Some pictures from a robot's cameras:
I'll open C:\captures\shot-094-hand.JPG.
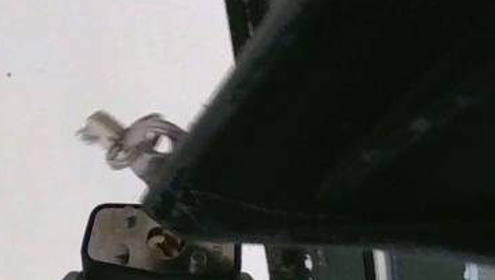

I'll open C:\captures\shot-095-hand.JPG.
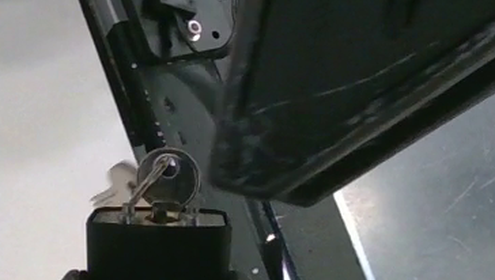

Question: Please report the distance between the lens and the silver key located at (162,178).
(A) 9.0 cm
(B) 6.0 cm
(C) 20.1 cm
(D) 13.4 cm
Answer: D

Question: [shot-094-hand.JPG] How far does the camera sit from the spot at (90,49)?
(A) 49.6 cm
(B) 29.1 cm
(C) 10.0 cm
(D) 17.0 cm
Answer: B

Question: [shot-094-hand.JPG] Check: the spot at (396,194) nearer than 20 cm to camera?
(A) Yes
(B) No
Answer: A

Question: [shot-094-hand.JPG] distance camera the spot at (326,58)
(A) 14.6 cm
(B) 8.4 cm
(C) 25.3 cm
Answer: B

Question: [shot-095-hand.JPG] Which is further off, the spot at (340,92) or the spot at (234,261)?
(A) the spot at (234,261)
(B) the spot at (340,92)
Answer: A

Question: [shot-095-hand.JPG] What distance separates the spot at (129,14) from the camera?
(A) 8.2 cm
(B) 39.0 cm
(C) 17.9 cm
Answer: B

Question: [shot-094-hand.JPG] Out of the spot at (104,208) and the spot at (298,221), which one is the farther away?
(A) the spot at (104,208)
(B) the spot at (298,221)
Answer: A

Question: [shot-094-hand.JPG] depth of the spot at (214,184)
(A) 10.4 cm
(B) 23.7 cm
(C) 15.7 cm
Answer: A

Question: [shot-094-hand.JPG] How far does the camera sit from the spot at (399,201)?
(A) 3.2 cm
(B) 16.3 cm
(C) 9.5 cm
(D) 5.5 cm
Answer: C

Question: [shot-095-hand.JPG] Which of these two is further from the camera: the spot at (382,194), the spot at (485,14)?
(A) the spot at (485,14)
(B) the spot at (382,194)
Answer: B

